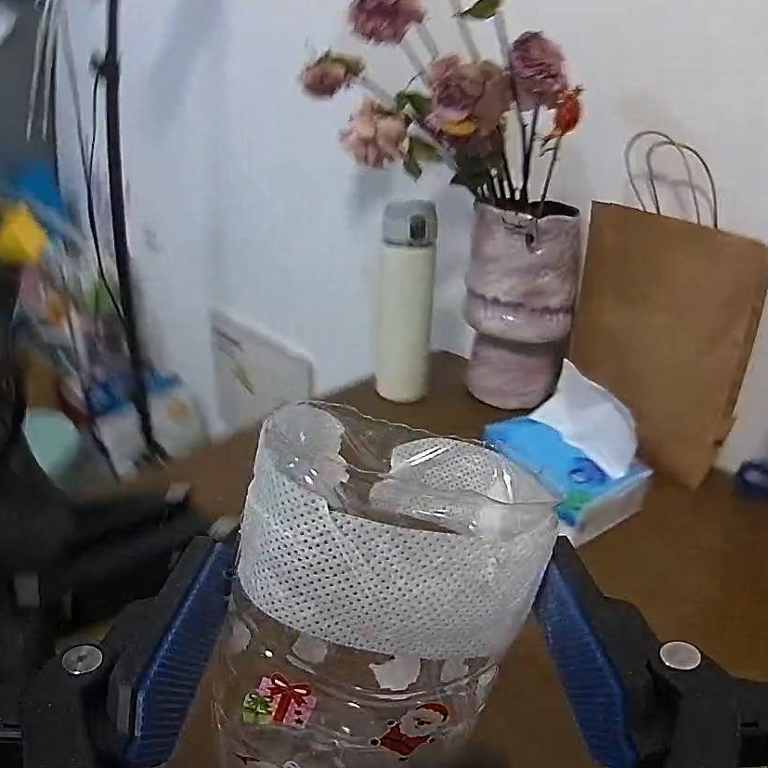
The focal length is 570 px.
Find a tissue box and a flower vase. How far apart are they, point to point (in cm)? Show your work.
Tissue box: at (592, 502), depth: about 44.6 cm
Flower vase: at (526, 259), depth: about 58.3 cm
Difference across the image: about 23.5 cm
Depth difference = 58.3 - 44.6 = 13.7 cm
Distance = sqrt(difference across the image^2 + depth difference^2) = sqrt(23.5^2 + 13.7^2) = 27.2 cm
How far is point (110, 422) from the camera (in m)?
1.49
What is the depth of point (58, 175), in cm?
219.9
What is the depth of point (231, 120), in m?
1.10
